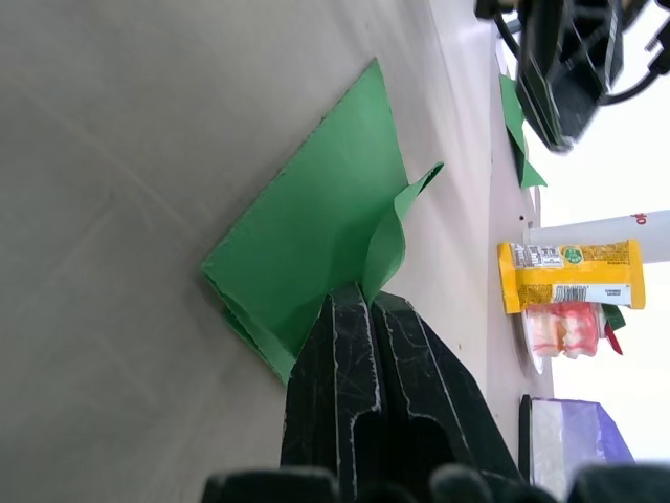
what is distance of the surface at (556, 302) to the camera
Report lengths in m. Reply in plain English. From the lens, the surface at (556, 302) is about 0.350m away.
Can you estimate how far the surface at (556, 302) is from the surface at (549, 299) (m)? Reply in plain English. Between the surface at (549, 299) and the surface at (556, 302), the distance is 0.009m.
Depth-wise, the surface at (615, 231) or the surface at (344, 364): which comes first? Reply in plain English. Of the surface at (615, 231) and the surface at (344, 364), the shallower in depth is the surface at (344, 364).
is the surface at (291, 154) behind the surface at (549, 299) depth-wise Nope
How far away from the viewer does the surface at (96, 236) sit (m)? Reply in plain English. The z-distance from the camera to the surface at (96, 236) is 0.064m.
